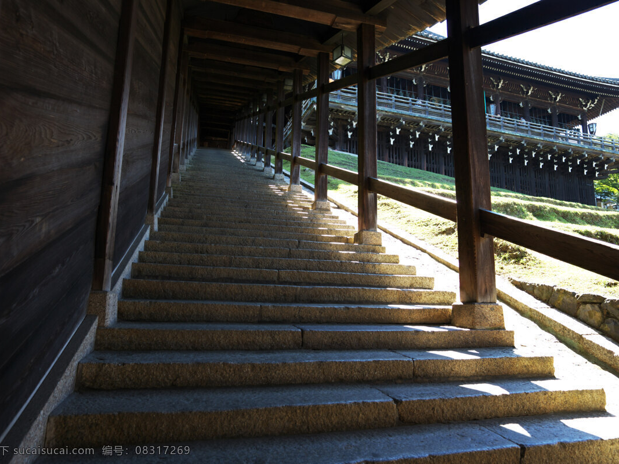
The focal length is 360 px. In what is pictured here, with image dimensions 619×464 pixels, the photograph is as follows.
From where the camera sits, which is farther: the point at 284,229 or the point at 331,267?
the point at 284,229

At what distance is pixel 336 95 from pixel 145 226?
14091 millimetres

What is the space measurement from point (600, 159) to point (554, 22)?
2430 centimetres

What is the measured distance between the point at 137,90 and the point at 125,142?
64 cm

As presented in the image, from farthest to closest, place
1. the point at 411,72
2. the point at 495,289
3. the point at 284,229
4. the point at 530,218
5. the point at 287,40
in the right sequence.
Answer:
the point at 411,72 → the point at 530,218 → the point at 287,40 → the point at 284,229 → the point at 495,289

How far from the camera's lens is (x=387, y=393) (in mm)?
2194

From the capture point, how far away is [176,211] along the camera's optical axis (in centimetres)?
504

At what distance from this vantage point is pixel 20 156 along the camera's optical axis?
1.36 metres

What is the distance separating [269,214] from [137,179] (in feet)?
8.57

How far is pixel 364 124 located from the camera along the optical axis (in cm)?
516

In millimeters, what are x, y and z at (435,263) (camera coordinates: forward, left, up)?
(4977, -1757, -442)

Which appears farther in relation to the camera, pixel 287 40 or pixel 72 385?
pixel 287 40

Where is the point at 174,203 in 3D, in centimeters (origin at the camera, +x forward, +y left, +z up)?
(555, 211, 44)

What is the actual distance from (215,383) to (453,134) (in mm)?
3015

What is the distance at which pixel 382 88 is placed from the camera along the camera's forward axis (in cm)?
1797

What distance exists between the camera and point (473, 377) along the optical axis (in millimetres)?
2588

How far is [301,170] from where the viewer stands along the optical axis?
1354 cm

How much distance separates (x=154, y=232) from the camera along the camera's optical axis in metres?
4.12

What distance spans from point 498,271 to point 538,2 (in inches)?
131

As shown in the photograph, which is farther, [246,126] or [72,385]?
[246,126]

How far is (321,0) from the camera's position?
17.4ft

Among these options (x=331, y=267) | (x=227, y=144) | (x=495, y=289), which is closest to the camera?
(x=495, y=289)

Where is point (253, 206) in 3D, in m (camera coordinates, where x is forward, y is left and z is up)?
(6.25, 0.98, 0.45)
